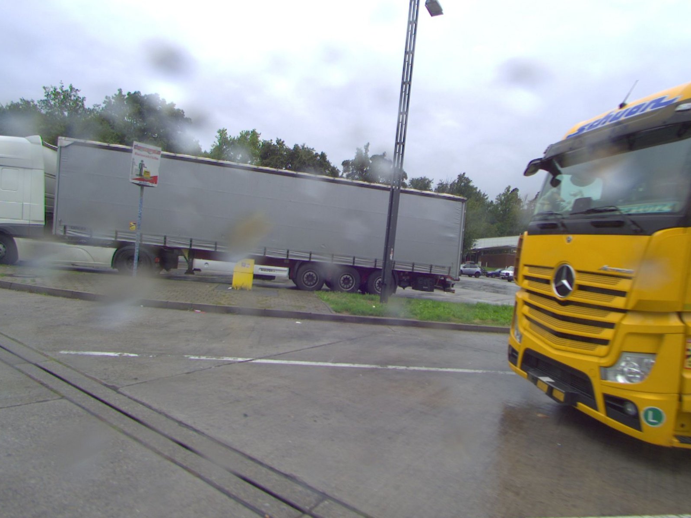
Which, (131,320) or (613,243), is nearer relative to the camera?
(613,243)

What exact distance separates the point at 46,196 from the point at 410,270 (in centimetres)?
1230

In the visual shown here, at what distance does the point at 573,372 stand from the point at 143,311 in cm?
756

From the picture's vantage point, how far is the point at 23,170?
13216 millimetres

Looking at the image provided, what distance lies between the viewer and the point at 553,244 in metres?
4.85

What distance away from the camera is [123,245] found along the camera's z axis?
14509 mm

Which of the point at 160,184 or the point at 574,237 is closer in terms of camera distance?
the point at 574,237

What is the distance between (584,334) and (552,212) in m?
1.73

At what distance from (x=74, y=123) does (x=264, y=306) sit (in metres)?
30.5

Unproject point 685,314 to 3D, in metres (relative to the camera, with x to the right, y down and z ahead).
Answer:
(2.89, 0.45, 3.53)

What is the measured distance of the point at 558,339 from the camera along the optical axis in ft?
15.2

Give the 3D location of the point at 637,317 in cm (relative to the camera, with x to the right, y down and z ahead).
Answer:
(260, 51, 371)

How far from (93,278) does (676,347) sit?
12.6 metres

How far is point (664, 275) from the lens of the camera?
349 centimetres

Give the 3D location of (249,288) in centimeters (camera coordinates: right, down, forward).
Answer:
(-257, 78, 1151)

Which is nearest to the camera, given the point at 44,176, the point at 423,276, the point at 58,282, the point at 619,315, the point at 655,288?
the point at 655,288

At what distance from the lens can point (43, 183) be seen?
13260 millimetres

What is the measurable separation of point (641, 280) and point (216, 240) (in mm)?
12610

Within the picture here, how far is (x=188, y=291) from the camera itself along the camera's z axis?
34.2ft

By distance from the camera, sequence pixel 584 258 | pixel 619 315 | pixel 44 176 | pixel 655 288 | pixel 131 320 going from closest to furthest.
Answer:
pixel 655 288
pixel 619 315
pixel 584 258
pixel 131 320
pixel 44 176

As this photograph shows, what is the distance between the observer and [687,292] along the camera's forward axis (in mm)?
3470

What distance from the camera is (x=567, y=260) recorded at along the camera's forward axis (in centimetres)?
455

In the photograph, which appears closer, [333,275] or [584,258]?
[584,258]
